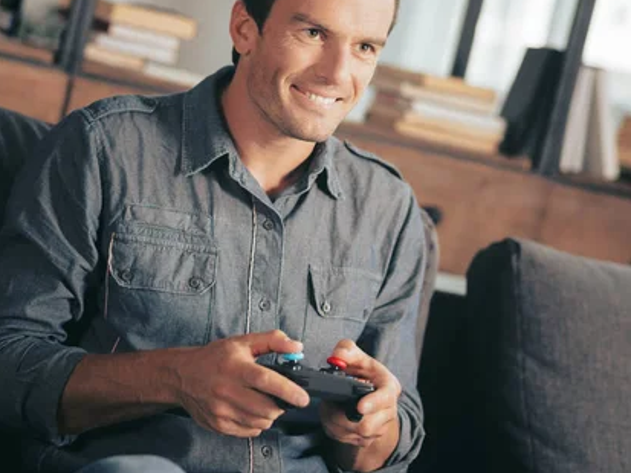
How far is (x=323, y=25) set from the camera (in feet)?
4.55

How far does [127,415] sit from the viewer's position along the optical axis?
1.23 metres

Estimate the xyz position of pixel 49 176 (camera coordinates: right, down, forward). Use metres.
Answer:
(-0.28, -0.06, 1.29)

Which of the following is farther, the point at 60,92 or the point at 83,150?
the point at 60,92

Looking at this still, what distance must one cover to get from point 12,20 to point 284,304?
1291 mm

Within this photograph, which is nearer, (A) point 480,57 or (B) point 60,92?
(B) point 60,92

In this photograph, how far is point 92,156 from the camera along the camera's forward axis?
4.26ft

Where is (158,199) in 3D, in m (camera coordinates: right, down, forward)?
(-0.17, -0.04, 1.34)

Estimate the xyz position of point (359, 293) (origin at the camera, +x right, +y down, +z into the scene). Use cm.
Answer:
(5, 7, 143)

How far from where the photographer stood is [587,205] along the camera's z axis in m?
2.70

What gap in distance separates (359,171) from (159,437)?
0.44 meters

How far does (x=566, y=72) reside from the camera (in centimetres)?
263

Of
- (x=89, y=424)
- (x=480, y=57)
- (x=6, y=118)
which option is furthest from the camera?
(x=480, y=57)

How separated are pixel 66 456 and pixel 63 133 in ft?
1.14

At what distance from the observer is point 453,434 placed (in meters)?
1.64

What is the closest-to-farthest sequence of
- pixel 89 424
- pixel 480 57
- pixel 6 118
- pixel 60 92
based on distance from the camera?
pixel 89 424 → pixel 6 118 → pixel 60 92 → pixel 480 57

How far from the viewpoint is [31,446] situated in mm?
1275

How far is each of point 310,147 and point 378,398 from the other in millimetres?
374

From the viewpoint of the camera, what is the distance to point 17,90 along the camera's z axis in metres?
2.30

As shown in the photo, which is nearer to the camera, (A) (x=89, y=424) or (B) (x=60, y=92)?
(A) (x=89, y=424)

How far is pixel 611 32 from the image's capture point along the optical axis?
3.57 meters

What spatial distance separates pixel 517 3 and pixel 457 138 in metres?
1.07

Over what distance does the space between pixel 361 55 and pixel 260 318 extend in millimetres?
335
